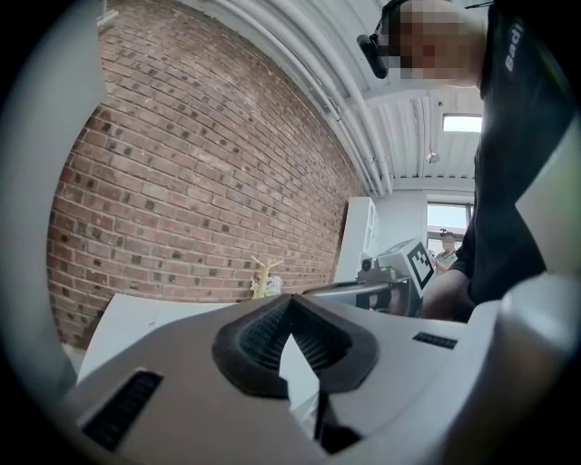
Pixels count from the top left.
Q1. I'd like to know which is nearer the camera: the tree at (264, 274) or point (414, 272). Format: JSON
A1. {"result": "point (414, 272)"}

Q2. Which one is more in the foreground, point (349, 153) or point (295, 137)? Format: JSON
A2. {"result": "point (295, 137)"}

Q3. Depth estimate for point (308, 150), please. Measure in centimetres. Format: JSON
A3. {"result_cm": 109.7}

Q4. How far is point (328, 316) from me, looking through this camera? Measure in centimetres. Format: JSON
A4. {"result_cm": 7.2}

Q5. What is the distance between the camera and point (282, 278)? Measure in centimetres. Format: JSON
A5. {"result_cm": 99.5}

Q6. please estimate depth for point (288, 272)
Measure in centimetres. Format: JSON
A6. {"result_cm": 103.5}

